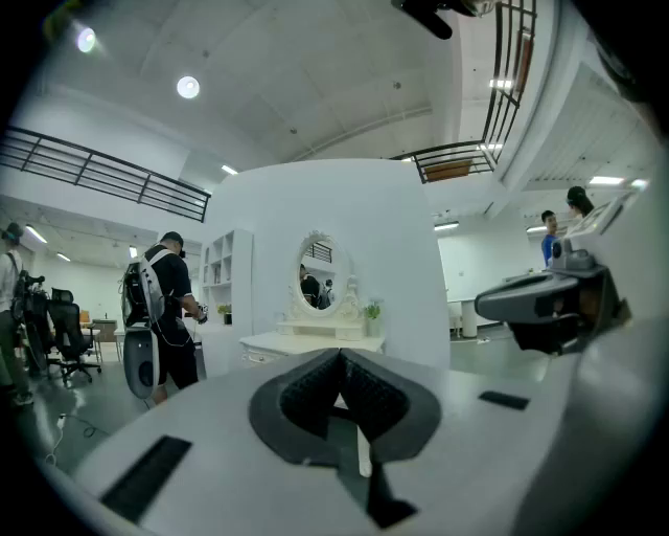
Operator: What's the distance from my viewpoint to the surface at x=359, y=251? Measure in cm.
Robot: 114.7 centimeters or so.
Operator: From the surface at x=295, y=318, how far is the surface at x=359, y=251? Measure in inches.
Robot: About 30.6 inches apart.
